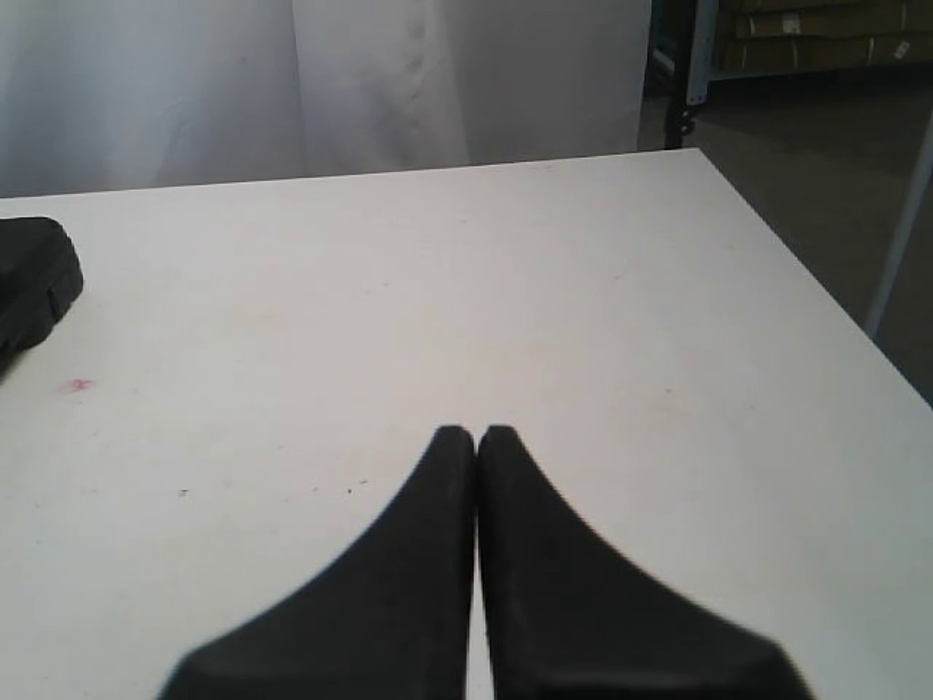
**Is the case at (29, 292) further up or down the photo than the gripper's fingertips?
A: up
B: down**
A

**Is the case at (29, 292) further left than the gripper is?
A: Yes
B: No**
A

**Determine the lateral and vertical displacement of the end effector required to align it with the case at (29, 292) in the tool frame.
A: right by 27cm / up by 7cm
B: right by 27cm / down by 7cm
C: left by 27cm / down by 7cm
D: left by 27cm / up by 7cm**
C

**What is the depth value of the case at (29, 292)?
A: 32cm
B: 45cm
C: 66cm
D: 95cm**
B

